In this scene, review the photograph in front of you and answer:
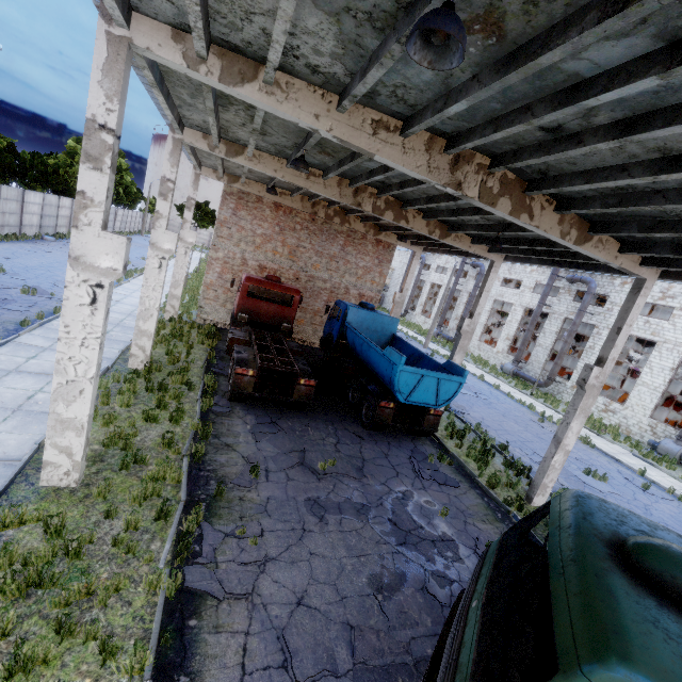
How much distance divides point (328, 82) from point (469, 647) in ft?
25.4

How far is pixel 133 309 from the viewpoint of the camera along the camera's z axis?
18234 millimetres

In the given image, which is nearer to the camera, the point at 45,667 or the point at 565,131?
the point at 45,667

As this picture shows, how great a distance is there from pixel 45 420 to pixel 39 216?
31242 mm

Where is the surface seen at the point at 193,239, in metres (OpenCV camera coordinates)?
(-7.56, -5.21, 17.47)

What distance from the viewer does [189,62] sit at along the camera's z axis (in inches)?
204

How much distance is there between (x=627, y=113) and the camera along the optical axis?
4.58 m

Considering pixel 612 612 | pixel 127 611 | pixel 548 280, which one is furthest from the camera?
pixel 548 280

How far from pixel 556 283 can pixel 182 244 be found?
3203cm

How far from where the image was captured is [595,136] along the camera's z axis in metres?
5.04

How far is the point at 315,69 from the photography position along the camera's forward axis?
5324 mm

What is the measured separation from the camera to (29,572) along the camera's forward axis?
4660 mm

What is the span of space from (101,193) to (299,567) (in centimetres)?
726

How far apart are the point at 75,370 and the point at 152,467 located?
2916 millimetres

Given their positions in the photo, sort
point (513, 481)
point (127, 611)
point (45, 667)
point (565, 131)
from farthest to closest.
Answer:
point (513, 481), point (565, 131), point (127, 611), point (45, 667)

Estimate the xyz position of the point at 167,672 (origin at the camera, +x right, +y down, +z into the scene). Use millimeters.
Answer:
(-2206, 4228, 4344)

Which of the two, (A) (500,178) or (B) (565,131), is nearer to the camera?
(B) (565,131)

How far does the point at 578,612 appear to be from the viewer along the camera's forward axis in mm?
2604

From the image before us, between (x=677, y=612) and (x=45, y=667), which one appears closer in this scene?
(x=677, y=612)

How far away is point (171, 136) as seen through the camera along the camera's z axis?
1026cm

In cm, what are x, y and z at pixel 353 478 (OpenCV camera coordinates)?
(34, 385, 952)

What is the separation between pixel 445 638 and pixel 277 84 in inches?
336

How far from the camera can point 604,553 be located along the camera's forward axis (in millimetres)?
3197
